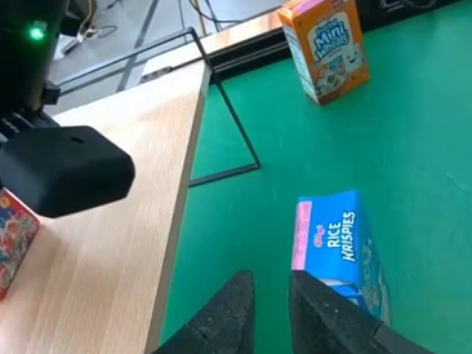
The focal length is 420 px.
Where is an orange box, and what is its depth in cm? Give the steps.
Location: (320, 16)
Edges: (291, 53), (360, 31)
Size in pixels = sqrt((360 - 291)^2 + (53 - 31)^2) = 72 px
Physical size: about 7.9 cm
Depth = focal length * physical size / size in pixels = 420 * 7.9 / 72 = 46.1 cm
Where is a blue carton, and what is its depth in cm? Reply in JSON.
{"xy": [334, 247], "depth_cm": 23.3}
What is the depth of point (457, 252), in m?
0.335
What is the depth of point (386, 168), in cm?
41.8
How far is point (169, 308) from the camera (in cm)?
41.9
